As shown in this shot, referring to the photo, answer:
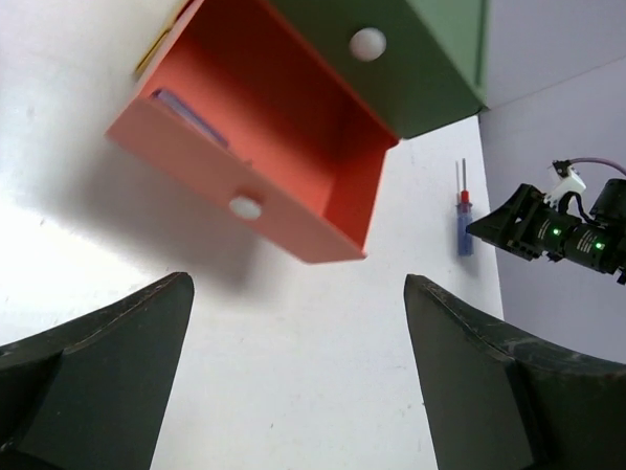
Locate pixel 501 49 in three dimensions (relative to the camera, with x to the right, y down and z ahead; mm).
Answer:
(352, -345, 762)

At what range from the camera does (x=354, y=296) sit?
0.49 m

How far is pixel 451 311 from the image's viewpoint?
10.4cm

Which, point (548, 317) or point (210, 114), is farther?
point (548, 317)

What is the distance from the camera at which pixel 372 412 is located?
474 millimetres

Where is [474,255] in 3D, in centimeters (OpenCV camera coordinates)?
(29.1, 3.8, 73.8)

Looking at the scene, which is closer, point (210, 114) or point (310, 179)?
point (210, 114)

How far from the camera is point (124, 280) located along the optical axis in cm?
31.1

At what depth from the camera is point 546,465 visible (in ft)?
0.21

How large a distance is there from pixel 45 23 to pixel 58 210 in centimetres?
14.5

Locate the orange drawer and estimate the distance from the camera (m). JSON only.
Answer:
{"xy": [299, 130], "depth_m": 0.366}

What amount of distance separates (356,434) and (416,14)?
1.337 feet

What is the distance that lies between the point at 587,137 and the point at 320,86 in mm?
662

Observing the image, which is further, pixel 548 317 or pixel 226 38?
pixel 548 317

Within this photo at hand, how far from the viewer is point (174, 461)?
0.31m

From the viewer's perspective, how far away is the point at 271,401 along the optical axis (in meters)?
0.38

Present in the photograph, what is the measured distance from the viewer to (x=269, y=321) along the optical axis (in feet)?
1.31

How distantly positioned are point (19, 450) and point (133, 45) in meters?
0.37
